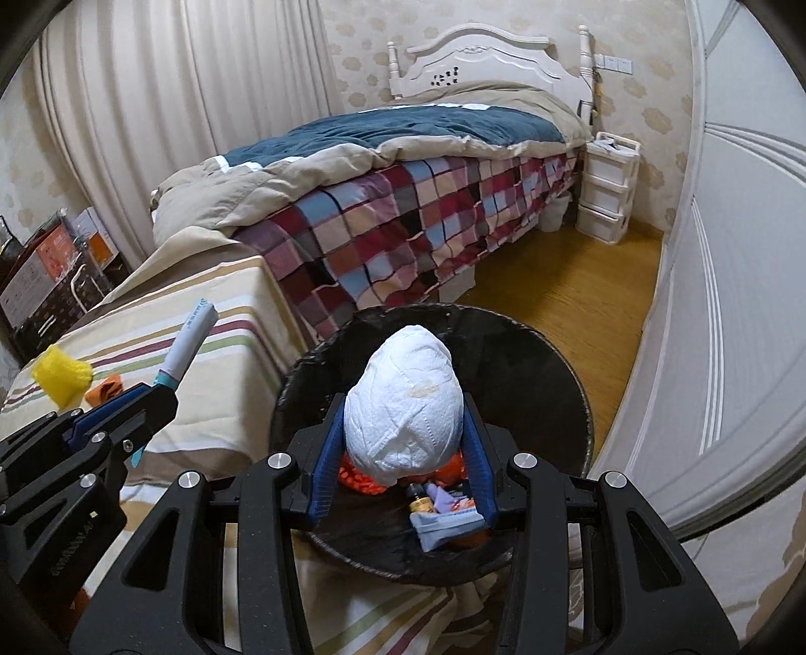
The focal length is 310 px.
| the white tissue wad at (404,408) width, estimated (cm) | 4 |
| closest between the white tissue wad at (404,408) and the black bin at (524,387) | white tissue wad |
